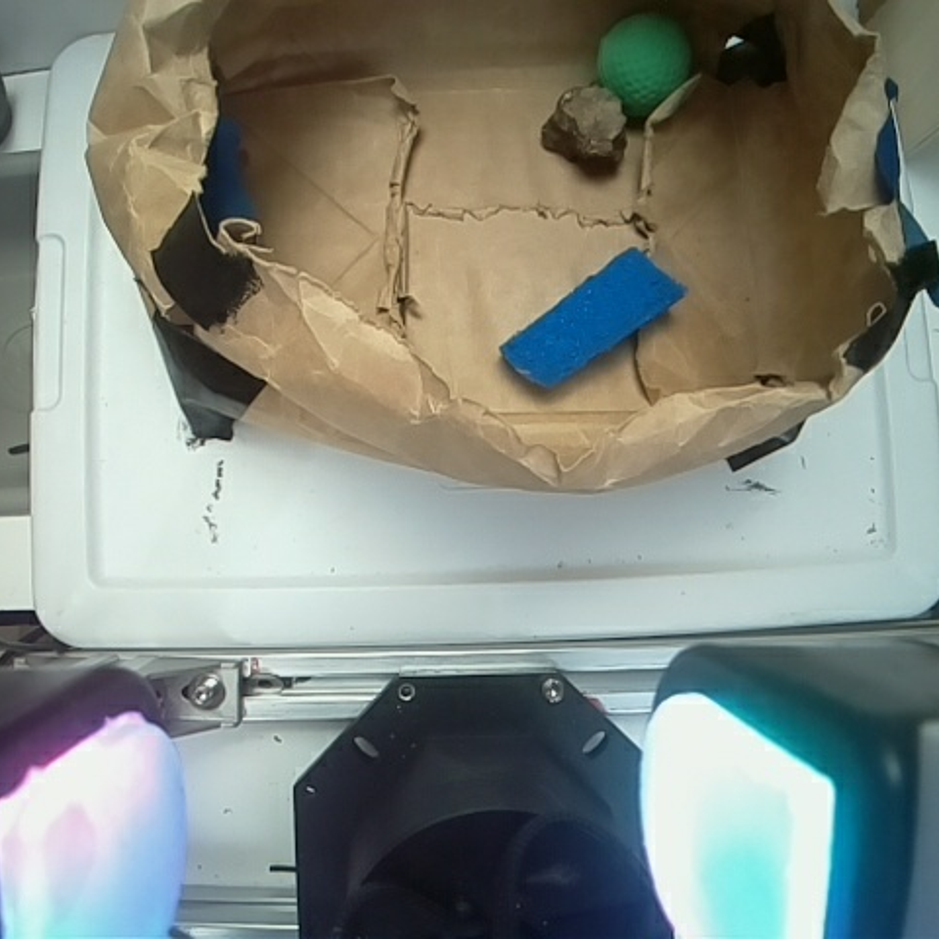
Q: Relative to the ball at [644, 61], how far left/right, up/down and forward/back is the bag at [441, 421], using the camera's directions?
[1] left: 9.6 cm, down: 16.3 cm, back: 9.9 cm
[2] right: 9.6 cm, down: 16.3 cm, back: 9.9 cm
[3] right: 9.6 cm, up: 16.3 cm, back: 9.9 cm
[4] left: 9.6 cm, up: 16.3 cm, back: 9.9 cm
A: [1]
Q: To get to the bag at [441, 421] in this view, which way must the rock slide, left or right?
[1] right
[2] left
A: [2]
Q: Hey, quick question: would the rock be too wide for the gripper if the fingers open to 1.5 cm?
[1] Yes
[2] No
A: [1]
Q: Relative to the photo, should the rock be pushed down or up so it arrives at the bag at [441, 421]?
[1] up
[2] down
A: [2]
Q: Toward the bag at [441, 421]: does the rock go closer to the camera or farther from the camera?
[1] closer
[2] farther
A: [1]
